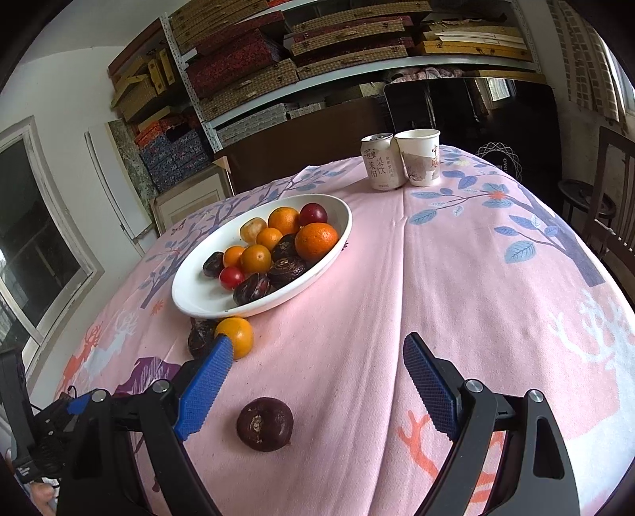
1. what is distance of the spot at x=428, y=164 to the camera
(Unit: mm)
About 318 mm.
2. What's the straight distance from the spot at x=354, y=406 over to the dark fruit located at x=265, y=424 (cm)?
The distance is about 6.0 cm.
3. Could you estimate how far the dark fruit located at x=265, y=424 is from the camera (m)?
It's roughly 0.134 m from the lens.
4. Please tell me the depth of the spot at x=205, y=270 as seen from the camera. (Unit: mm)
That's 314 mm.
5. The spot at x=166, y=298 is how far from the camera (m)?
The camera is 0.339 m from the spot at x=166, y=298.
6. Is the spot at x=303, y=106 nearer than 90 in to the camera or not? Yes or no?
yes
